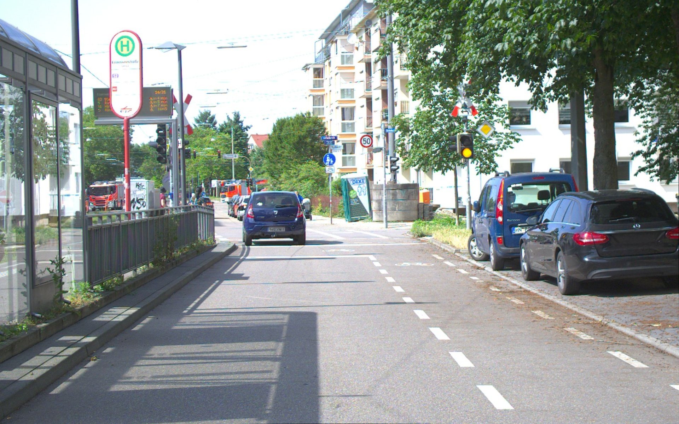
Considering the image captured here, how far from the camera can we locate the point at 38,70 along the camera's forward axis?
11424 mm

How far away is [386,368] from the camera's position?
10510mm

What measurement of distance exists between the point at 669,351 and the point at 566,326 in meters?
2.29

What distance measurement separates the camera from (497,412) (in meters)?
8.33

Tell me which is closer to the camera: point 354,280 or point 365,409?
point 365,409

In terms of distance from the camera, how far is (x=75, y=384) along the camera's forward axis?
9616mm

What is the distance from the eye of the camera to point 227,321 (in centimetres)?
1425

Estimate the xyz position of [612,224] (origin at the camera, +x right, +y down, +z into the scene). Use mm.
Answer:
(3751, 224, 16518)

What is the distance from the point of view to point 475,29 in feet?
88.8

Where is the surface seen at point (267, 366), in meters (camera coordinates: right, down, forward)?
(-0.61, 1.38, 10.58)

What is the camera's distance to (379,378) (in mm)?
9907

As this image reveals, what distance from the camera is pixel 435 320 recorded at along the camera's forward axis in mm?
14395

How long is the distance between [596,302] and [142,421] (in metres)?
9.72

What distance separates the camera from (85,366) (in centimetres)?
1035

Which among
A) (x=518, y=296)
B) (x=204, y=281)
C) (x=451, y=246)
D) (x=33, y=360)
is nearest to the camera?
(x=33, y=360)

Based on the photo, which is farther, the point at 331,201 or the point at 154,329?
the point at 331,201

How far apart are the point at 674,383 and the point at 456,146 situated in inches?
1195

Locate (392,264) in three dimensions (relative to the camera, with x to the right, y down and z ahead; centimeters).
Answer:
(114, 116, 2489)

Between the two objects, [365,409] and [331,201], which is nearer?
[365,409]

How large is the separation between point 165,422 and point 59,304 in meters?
4.78

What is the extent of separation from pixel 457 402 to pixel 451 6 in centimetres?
2078

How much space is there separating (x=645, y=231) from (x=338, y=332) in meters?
5.42

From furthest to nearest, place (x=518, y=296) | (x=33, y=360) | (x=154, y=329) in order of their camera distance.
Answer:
1. (x=518, y=296)
2. (x=154, y=329)
3. (x=33, y=360)
